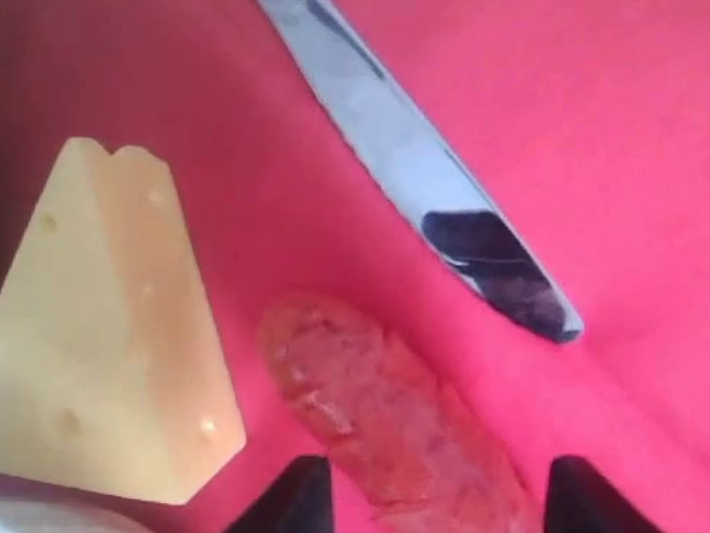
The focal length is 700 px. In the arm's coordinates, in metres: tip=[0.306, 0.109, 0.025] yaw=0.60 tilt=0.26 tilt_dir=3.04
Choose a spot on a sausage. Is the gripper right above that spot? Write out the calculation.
Sausage: pixel (397, 425)
Going straight down, the gripper lands at: (446, 467)
Offset right in the image ≈ -0.010 m
Offset up in the image ≈ 0.007 m
Image right, in the arm's axes = (cos(yaw), sin(yaw)) = (cos(0.60), sin(0.60)) = (0.825, 0.565)
Image up, in the arm's axes = (-sin(yaw), cos(yaw)) = (-0.565, 0.825)
Move = offset right · image right + offset up · image up = -0.010 · (0.825, 0.565) + 0.007 · (-0.565, 0.825) = (-0.012, 0.000) m
Target = tip + move = (0.306, 0.109) + (-0.012, 0.000) = (0.294, 0.109) m
Distance to move = √((-0.012)² + 0.000²) = 0.012 m
Lined up (within 0.02 m)? 0.012 < 0.02, so yes
